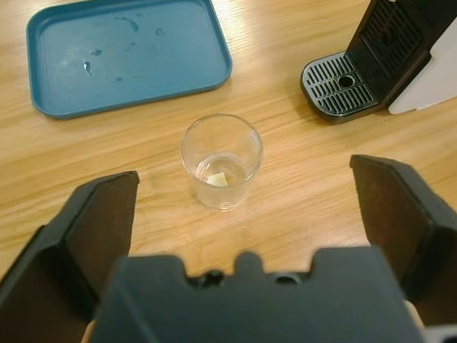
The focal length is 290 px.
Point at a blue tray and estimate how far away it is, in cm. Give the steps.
Location: (131, 49)
Edge pixels: (28, 68), (221, 31)
Size in pixels = sqrt((221 - 28)^2 + (68 - 31)^2) = 197 px
Real size: about 24.3 cm
Distance = focal length * real size / size in pixels = 290 * 24.3 / 197 = 35.8 cm
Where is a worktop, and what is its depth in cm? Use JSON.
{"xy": [0, 165], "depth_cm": 31.7}
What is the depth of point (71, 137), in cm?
33.3
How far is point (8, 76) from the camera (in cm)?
35.0
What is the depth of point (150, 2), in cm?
39.7
